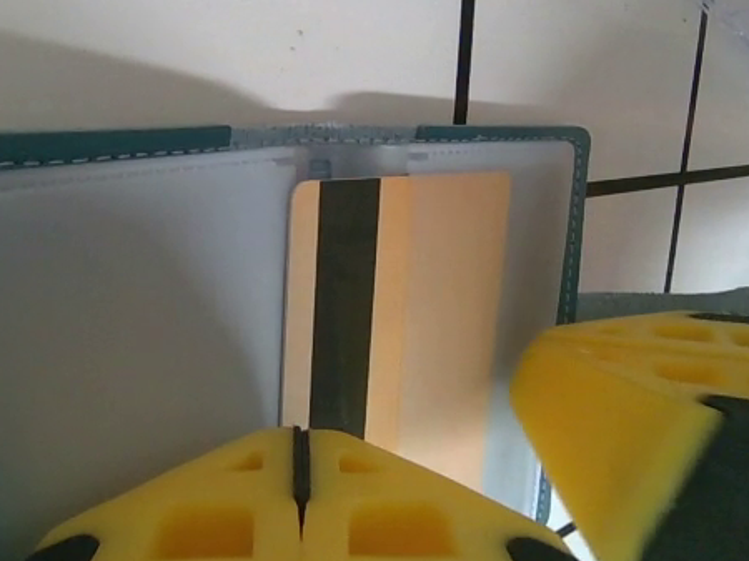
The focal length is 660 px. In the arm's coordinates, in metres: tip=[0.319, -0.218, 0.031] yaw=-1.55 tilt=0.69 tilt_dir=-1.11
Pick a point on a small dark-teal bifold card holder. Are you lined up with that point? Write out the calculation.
Small dark-teal bifold card holder: pixel (97, 353)
Spot straight below the gripper: (265, 437)
Offset right in the image: about -0.026 m
Offset up in the image: about 0.020 m
Image right, in the arm's axes = (cos(yaw), sin(yaw)) = (cos(-1.55), sin(-1.55)) = (0.021, -1.000)
Image up, in the arm's axes = (-sin(yaw), cos(yaw)) = (1.000, 0.021)
Move = offset right * image right + offset up * image up = -0.026 * (0.021, -1.000) + 0.020 * (1.000, 0.021) = (0.019, 0.026) m
Target = tip + move = (0.319, -0.218) + (0.019, 0.026) = (0.338, -0.192) m
Length of the move = sqrt(0.019^2 + 0.026^2) = 0.032 m
Lined up (within 0.02 m)? 0.032 >= 0.02, so no
